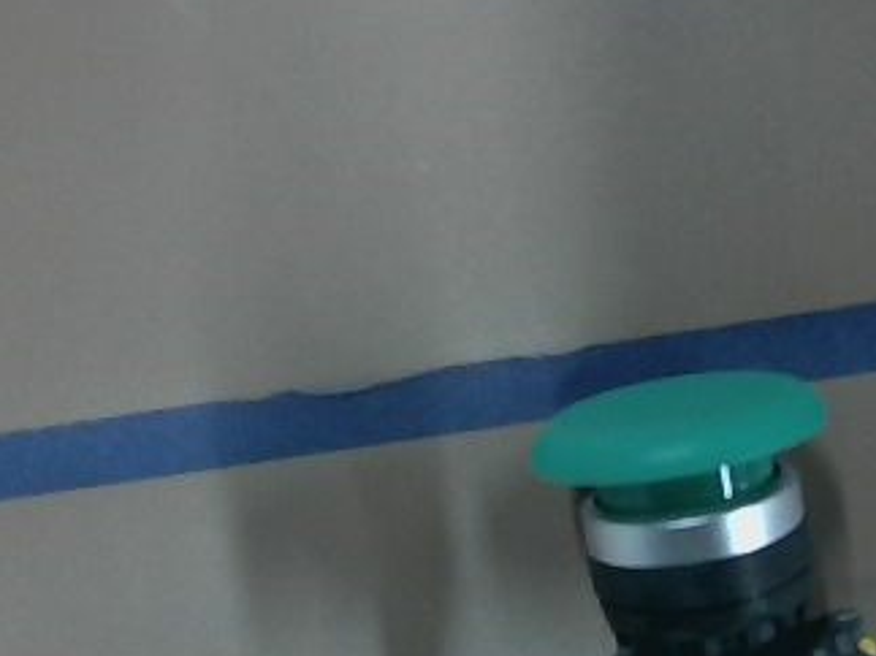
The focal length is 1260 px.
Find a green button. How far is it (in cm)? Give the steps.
Position in the image: (695, 437)
Opposite edges: (534, 465), (826, 419)
Apparent span = √((826 - 534)² + (465 - 419)²) = 296 px
Real span ≈ 3.7 cm
Depth = focal length × real span / apparent span = 1260 × 3.7 / 296 = 15.8 cm
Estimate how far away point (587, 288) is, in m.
0.182
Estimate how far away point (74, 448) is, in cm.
18.7
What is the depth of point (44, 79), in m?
0.181
